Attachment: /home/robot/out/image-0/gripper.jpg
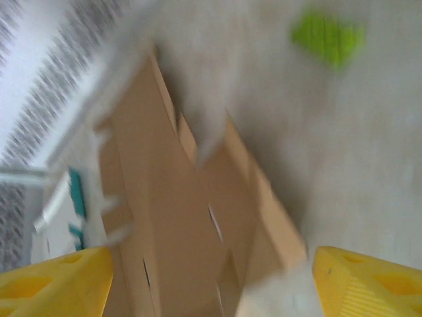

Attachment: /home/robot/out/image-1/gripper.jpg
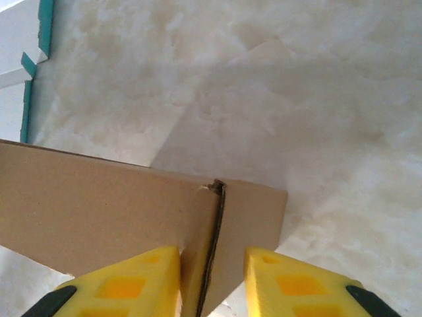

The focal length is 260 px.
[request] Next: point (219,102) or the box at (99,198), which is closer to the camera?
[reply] the box at (99,198)
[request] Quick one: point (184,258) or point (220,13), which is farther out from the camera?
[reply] point (220,13)
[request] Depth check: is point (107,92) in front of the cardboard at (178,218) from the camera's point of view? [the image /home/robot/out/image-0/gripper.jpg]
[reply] no
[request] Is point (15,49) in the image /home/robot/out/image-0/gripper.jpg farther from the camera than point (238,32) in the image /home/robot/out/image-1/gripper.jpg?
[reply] yes
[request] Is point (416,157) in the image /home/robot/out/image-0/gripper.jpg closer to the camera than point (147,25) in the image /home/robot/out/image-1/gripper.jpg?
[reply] yes
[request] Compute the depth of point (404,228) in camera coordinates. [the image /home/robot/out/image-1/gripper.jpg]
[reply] 19.0 cm
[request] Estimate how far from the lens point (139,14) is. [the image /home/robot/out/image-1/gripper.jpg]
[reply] 33.1 cm
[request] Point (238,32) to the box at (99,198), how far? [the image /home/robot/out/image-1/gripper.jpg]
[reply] 22.7 cm
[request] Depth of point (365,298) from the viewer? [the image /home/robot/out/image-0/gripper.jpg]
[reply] 6.4 cm
